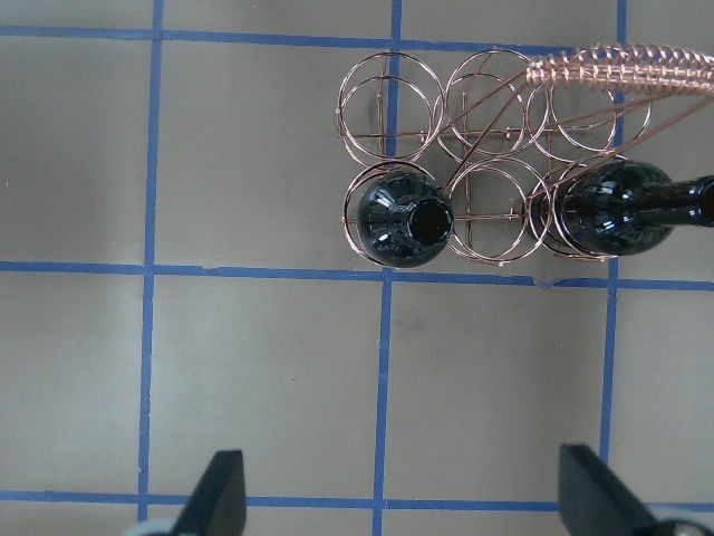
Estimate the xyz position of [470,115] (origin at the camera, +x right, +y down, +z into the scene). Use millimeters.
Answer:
(110, -154, 533)

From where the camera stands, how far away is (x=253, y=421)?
53.4 cm

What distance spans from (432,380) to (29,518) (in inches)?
17.41

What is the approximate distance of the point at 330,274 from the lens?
0.532 meters

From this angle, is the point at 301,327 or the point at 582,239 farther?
the point at 301,327

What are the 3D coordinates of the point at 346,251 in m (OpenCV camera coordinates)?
(-0.018, -0.013, 0.532)

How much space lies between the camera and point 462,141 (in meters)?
0.496

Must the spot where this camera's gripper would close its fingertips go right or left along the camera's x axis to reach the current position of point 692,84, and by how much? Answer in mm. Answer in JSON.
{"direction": "right", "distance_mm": 127}

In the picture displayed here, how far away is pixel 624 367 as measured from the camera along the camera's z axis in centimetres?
54.4

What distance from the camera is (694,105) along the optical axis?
1.736ft

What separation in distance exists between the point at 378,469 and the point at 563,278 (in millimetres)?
278

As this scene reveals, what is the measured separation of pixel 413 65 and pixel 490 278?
0.767ft

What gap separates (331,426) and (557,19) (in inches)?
18.97

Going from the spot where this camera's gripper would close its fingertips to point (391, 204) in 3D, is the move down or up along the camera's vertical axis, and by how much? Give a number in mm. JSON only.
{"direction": "up", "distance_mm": 101}

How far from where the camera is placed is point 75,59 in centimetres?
51.8

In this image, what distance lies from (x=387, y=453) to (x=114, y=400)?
28.8 centimetres

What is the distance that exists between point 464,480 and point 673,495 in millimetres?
227

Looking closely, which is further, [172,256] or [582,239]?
[172,256]

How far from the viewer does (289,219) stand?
0.530 m

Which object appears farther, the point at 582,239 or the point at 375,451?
the point at 375,451

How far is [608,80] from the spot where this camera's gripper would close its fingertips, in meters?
0.172

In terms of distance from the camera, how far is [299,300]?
532 mm

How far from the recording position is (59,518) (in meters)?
0.531

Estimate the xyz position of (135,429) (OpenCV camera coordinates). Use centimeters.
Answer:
(-23.5, 17.0, 53.1)

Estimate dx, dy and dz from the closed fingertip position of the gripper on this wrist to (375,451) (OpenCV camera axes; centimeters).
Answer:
(0.1, 13.5, 37.9)
